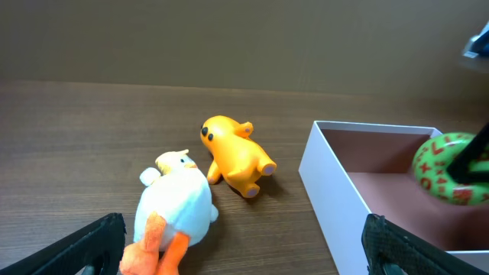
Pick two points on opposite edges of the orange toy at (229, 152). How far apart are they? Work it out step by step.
Real span ≈ 13.0 cm
Edge pixels: (209, 118), (255, 195)
Apparent span = √((255 - 209)² + (195 - 118)²) = 90 px
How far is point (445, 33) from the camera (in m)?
0.625
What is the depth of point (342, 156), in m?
0.378
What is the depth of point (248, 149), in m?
0.316
